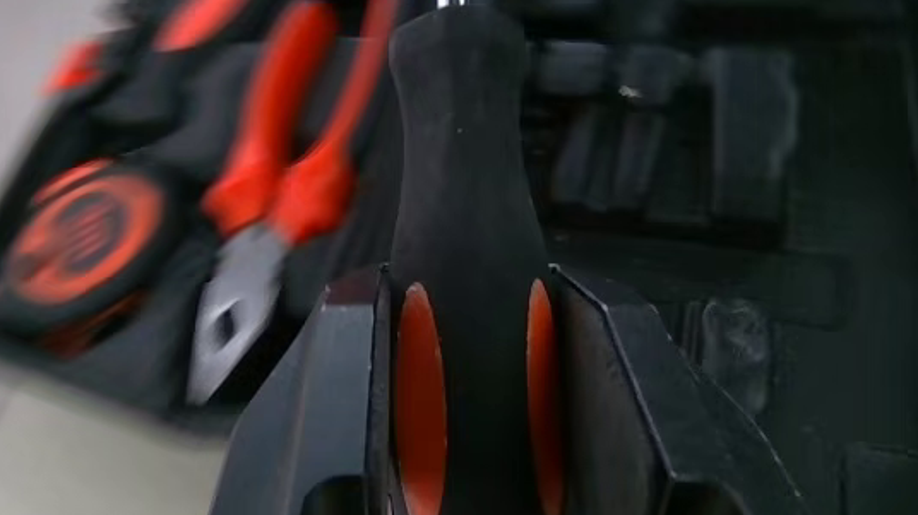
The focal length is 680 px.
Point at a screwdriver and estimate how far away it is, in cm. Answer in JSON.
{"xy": [476, 425], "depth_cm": 8.0}
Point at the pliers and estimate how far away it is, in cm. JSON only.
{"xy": [268, 206], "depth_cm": 20.0}
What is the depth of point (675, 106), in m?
0.184
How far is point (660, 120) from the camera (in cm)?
18.3
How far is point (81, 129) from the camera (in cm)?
24.5
